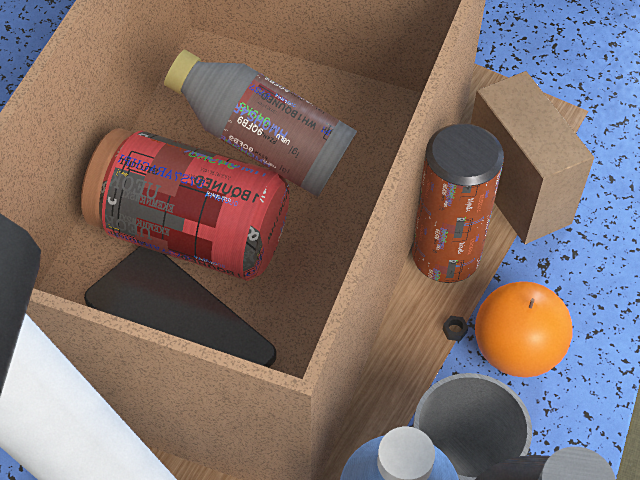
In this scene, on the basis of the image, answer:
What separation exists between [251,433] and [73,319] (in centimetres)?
13.3

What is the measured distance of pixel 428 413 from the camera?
75.0 centimetres

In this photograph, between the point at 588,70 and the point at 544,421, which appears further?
the point at 588,70

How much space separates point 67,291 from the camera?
34.20 inches

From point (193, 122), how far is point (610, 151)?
34.6 centimetres

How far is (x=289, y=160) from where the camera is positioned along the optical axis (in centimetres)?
81.3

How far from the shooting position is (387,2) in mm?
906

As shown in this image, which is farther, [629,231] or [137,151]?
[629,231]

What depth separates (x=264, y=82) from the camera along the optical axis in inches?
32.22

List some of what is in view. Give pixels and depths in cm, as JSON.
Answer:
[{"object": "bottle", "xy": [262, 119], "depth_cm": 80.7}, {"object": "jar", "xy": [185, 202], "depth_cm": 82.0}]

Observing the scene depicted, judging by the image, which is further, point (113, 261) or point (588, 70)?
point (588, 70)

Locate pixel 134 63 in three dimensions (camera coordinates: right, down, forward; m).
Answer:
(-0.148, -0.141, 0.918)

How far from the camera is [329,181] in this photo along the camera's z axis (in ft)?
3.04

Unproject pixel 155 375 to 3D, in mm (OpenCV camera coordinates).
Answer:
(-99, 82, 696)

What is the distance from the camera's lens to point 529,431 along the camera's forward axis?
707 millimetres

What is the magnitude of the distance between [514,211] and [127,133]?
301 millimetres

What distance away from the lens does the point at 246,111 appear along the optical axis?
31.79 inches

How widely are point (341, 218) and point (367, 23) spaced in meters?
0.16
